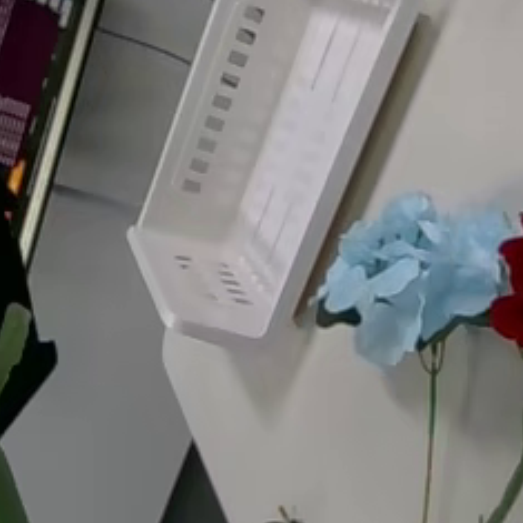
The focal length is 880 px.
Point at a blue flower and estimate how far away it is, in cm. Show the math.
Pixel: (412, 274)
Opposite edges: (337, 315), (507, 217)
Size in the image = √((507 - 337)² + (315 - 217)²) = 196 px
Real size ≈ 12.2 cm
Depth = focal length × real size / size in the image = 880 × 12.2 / 196 = 54.8 cm
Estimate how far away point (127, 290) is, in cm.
268.8
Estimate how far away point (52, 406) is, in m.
2.752
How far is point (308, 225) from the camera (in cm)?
76.7
